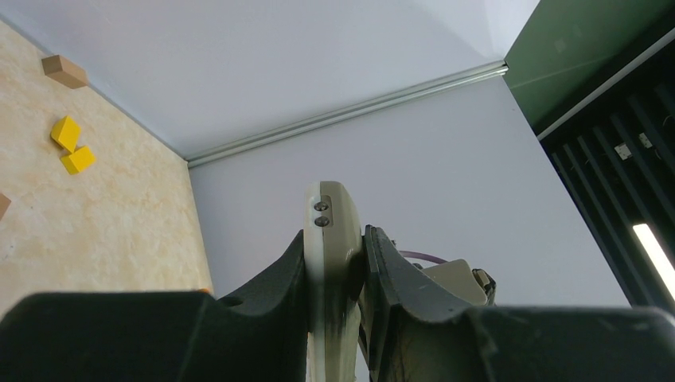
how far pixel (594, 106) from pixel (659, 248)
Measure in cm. 87.2 centimetres
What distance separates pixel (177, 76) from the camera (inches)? 25.4 inches
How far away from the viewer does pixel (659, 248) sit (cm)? 188.3 centimetres
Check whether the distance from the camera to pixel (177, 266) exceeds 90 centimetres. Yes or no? No
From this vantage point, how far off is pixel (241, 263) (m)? 0.871 metres
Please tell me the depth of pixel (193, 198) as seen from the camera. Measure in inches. 36.3 inches
